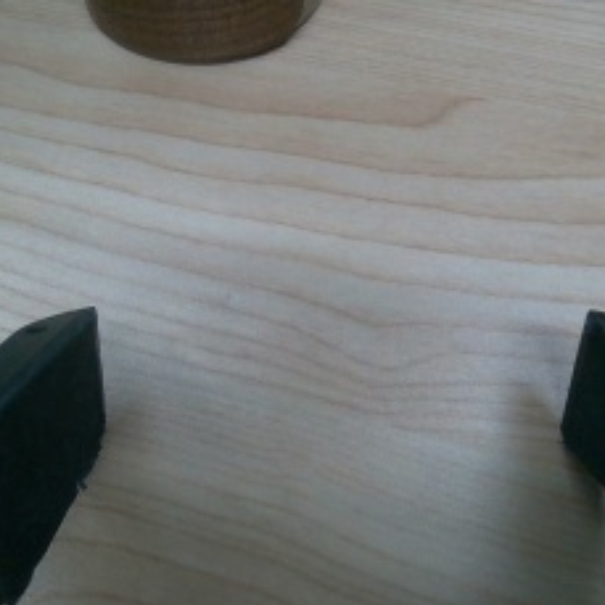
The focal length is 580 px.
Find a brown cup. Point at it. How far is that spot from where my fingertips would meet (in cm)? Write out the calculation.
Where the fingertips would meet: pixel (321, 350), depth ≈ 11.2 cm
Brown cup: pixel (194, 33), depth ≈ 13.6 cm
Forward = object depth − fingertip depth = 13.6 − 11.2 = 2.4 cm
Right of the fingertips ≈ -2.8 cm
Down from the fingertips ≈ -7.4 cm
Total distance = √(forward² + right² + down²) = √(2.4² + (-2.8)² + (-7.4)²) = 8.3 cm
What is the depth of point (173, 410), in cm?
10.4
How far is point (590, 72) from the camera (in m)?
0.143
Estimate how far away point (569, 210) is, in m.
0.123
